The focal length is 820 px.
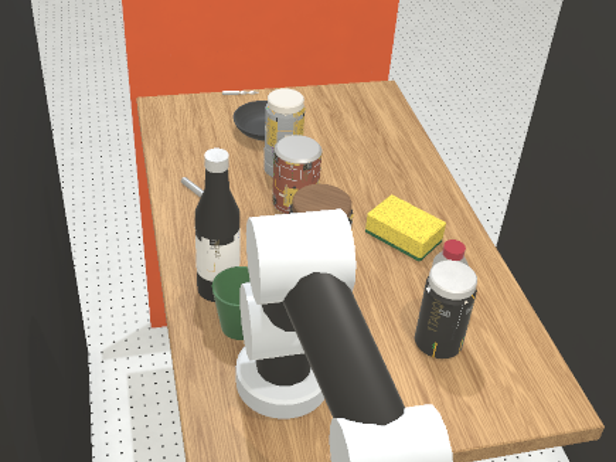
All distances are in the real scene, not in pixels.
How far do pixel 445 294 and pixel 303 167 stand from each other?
1.101 ft

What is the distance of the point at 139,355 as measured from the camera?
198.5cm

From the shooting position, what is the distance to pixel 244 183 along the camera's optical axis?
1.370 meters

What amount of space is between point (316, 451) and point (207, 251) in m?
0.299

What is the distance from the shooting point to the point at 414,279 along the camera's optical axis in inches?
47.84

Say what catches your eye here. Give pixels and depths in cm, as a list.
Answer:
- bottle [215,224]: 106.6 cm
- jar [282,121]: 130.2 cm
- sponge [405,227]: 124.6 cm

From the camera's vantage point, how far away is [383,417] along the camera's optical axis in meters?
0.789

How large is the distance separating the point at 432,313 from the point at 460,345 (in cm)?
7.5

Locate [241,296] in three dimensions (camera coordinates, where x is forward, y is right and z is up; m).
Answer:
(0.987, -0.080, -0.079)

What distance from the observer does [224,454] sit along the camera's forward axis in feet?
3.178

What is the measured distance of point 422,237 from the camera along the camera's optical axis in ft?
4.036

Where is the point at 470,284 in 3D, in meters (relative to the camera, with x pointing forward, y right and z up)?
(1.029, 0.204, -0.067)

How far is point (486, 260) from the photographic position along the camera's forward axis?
1259 mm

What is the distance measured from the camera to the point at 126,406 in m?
1.869

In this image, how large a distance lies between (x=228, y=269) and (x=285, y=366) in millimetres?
177
